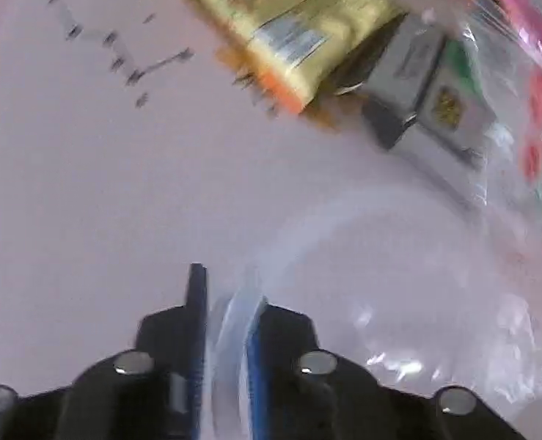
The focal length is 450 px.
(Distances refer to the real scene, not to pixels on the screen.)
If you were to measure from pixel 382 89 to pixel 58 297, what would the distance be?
0.471 ft

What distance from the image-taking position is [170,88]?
0.17m

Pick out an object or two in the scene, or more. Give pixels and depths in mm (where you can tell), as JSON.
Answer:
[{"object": "clear plastic bag", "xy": [416, 287]}, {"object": "pink table", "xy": [48, 169], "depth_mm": 147}, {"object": "gold packet", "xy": [282, 17], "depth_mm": 184}]

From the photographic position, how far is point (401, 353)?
15.1cm

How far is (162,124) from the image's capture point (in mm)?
167

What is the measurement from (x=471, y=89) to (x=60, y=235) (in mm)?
182

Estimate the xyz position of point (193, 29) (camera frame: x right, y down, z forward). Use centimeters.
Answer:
(-3.4, -8.4, 18.6)

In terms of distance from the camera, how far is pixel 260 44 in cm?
17.9

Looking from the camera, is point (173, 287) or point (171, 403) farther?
point (173, 287)

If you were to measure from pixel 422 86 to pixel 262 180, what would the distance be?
0.08 metres

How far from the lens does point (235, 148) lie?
0.561 ft

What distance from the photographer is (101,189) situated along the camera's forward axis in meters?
0.15

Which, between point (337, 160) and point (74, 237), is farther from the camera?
point (337, 160)

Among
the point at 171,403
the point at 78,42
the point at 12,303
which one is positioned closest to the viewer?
the point at 171,403

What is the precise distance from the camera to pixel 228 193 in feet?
0.54

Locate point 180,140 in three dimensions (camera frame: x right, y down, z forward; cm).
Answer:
(-3.4, -3.0, 16.6)

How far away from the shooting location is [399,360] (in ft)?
0.49
